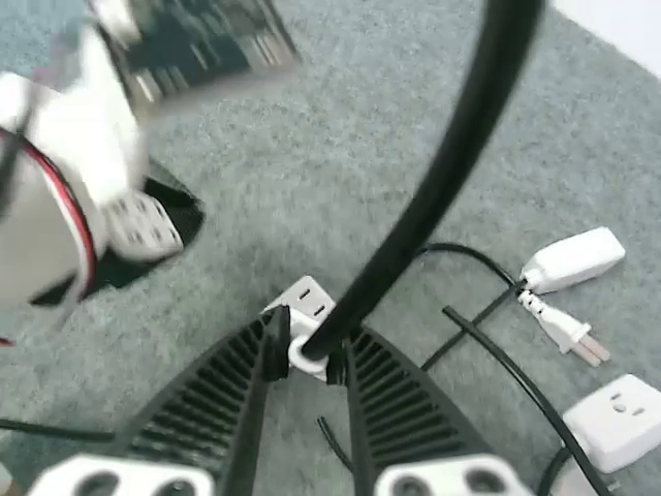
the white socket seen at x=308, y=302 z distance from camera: 24.8 centimetres
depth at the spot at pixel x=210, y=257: 27.9 centimetres
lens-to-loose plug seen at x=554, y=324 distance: 26.0 centimetres
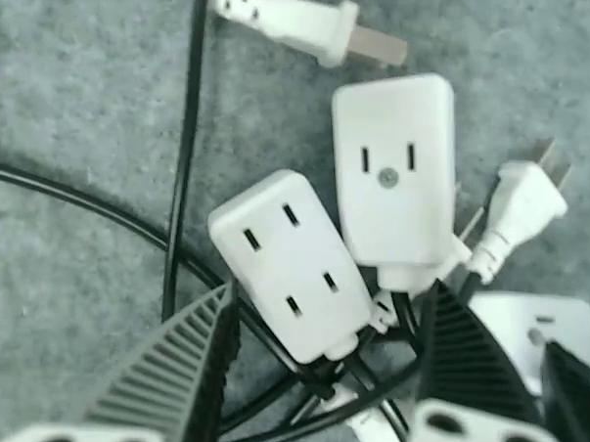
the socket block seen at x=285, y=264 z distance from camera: 11.8 centimetres
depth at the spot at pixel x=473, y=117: 15.0 centimetres
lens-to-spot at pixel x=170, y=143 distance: 12.5 centimetres
